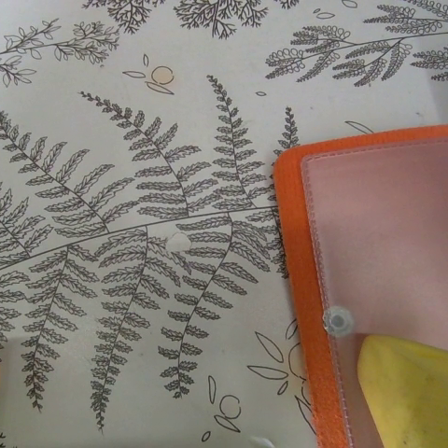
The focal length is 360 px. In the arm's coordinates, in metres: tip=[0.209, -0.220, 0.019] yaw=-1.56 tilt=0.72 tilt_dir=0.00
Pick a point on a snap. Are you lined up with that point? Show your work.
Snap: pixel (337, 322)
Going straight down, the gripper lands at: (176, 355)
Offset right in the image ~ 0.045 m
Offset up in the image ~ 0.008 m
Image right, in the arm's axes = (cos(yaw), sin(yaw)) = (cos(-1.56), sin(-1.56)) = (0.011, -1.000)
Image up, in the arm's axes = (-sin(yaw), cos(yaw)) = (1.000, 0.011)
Move = offset right * image right + offset up * image up = 0.045 * (0.011, -1.000) + 0.008 * (1.000, 0.011) = (0.008, -0.045) m
New position = tip + move = (0.209, -0.220) + (0.008, -0.045) = (0.217, -0.265) m
Length of the move = sqrt(0.008**2 + (-0.045)**2) = 0.046 m
Lined up (within 0.02 m)? 0.046 >= 0.02, so no
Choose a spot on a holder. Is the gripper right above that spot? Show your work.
Holder: pixel (391, 243)
Going straight down, the gripper lands at: (176, 355)
Offset right in the image ~ 0.063 m
Offset up in the image ~ 0.030 m
Image right, in the arm's axes = (cos(yaw), sin(yaw)) = (cos(-1.56), sin(-1.56)) = (0.011, -1.000)
Image up, in the arm's axes = (-sin(yaw), cos(yaw)) = (1.000, 0.011)
Move = offset right * image right + offset up * image up = 0.063 * (0.011, -1.000) + 0.030 * (1.000, 0.011) = (0.031, -0.063) m
New position = tip + move = (0.209, -0.220) + (0.031, -0.063) = (0.240, -0.283) m
Length of the move = sqrt(0.031**2 + (-0.063)**2) = 0.070 m
Lined up (within 0.02 m)? 0.070 >= 0.02, so no
